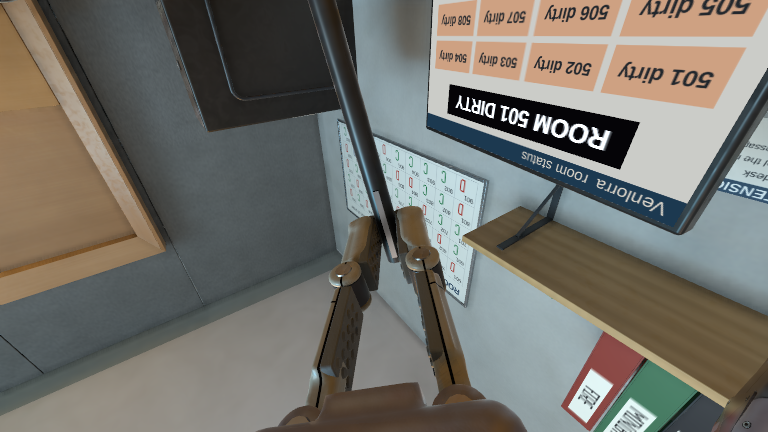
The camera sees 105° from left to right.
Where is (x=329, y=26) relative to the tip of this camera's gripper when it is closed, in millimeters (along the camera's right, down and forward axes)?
(-21, -79, -24)

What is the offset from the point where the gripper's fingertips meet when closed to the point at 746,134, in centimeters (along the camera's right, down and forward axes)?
(34.4, -9.0, 15.4)

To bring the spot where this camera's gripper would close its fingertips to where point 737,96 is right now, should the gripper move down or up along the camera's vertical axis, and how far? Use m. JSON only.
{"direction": "up", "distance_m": 0.124}

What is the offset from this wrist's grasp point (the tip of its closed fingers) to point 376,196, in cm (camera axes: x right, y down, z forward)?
(-0.5, -2.1, -0.1)

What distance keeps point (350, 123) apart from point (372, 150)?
1.4 cm

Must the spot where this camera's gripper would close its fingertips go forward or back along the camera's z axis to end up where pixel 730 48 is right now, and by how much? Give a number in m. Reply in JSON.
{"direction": "forward", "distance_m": 0.144}

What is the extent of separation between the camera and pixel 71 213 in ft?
5.03

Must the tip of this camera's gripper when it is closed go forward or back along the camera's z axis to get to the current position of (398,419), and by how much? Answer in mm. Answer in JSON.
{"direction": "back", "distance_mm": 77}

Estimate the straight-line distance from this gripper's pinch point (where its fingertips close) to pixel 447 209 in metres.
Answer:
1.15

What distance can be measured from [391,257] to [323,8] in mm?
103

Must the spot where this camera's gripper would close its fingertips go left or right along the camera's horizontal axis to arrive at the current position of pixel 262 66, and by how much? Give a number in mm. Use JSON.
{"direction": "left", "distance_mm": 289}

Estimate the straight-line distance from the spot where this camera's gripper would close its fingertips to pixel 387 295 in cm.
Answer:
204.2

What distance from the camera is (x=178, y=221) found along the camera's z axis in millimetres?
1848

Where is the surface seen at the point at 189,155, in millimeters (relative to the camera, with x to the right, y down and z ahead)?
(-1136, -353, 1732)

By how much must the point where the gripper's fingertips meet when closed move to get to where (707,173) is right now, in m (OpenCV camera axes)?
(0.336, -0.057, 0.181)

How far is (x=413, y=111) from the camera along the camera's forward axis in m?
1.24

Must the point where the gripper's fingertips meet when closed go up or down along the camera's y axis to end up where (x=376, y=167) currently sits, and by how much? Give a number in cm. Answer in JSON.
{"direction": "up", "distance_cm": 3.3}

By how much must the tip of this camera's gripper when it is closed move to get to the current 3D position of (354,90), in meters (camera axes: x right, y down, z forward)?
(-0.013, -0.061, -0.015)

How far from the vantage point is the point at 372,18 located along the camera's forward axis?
1256mm
